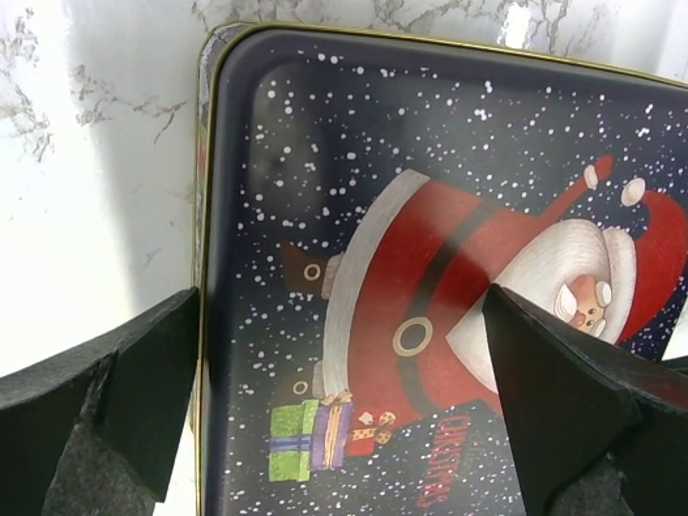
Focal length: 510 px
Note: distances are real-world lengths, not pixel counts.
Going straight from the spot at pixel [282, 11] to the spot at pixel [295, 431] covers 128 millimetres.
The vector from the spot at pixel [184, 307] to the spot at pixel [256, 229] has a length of 32 millimetres.
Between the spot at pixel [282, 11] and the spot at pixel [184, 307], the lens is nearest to the spot at pixel [184, 307].
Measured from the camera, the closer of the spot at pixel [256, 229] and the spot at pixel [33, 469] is the spot at pixel [33, 469].
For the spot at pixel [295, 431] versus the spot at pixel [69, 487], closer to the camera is the spot at pixel [69, 487].
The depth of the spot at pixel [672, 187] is 156 millimetres.
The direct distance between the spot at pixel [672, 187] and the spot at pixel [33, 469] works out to 176 millimetres.
